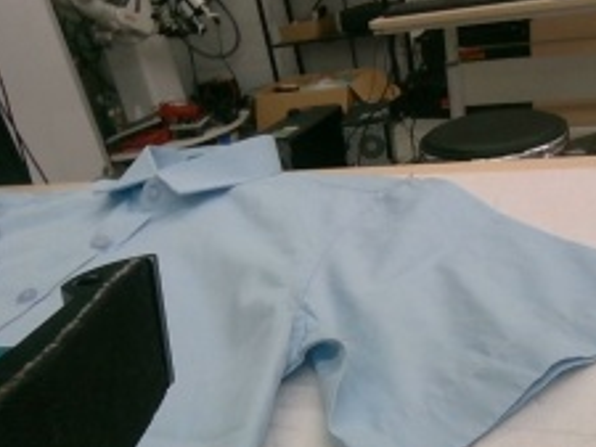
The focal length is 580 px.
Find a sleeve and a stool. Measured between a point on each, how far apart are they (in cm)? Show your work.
Sleeve: pixel (462, 305), depth ~ 27.3 cm
Stool: pixel (512, 133), depth ~ 120.9 cm
Offset across the image ~ 37.2 cm
Depth offset = 120.9 - 27.3 = 93.6 cm
Distance = sqrt(offset across the image**2 + depth offset**2) = sqrt(37.2**2 + 93.6**2) = 100.7 cm
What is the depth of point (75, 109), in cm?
239.1
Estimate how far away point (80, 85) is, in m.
2.41
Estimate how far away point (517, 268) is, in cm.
29.8
